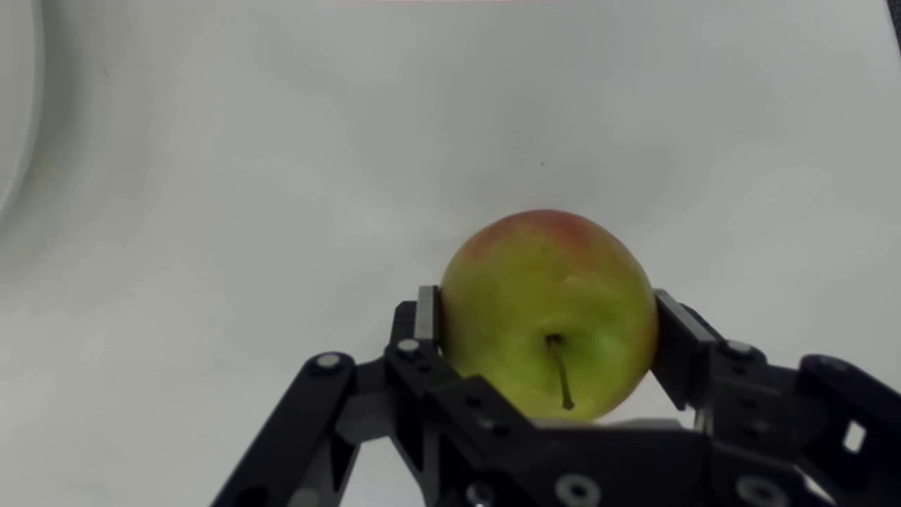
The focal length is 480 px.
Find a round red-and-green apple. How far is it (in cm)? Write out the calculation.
Pixel: (549, 303)
Edge pixels: (456, 253), (645, 373)
Size in pixels = √((645 - 456)² + (373 - 253)²) = 224 px
Physical size ≈ 6.7 cm
Distance = focal length × physical size / size in pixels = 480 × 6.7 / 224 = 14.4 cm
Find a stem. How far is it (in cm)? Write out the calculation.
Pixel: (555, 339)
Edge pixels: (553, 335), (571, 408)
Size in pixels = √((571 - 553)² + (408 - 335)²) = 75 px
Physical size ≈ 2.1 cm
Distance = focal length × physical size / size in pixels = 480 × 2.1 / 75 = 13.4 cm
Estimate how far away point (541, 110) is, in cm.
18.7
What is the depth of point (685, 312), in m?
0.147
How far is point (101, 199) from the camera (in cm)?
19.0
